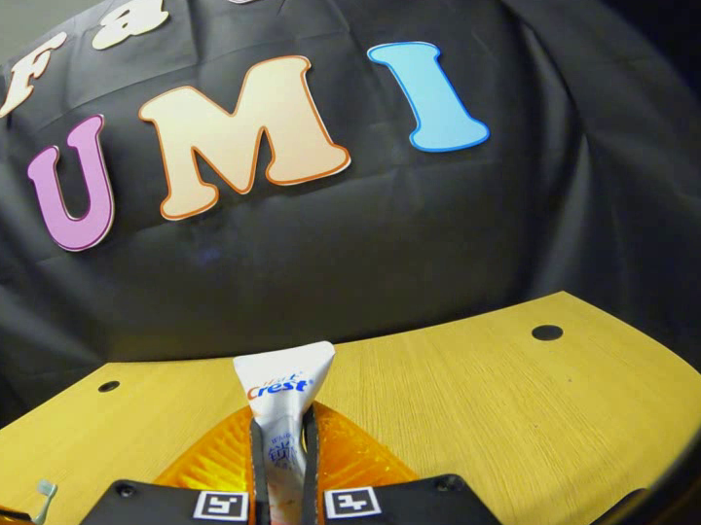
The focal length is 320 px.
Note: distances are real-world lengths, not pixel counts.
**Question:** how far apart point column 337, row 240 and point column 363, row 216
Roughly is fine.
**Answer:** Roughly 3 inches

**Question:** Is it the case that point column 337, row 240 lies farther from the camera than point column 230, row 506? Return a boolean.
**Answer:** True

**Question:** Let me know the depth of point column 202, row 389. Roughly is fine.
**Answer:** Roughly 16 inches

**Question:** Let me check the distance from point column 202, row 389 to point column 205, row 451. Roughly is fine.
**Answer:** Roughly 16 inches

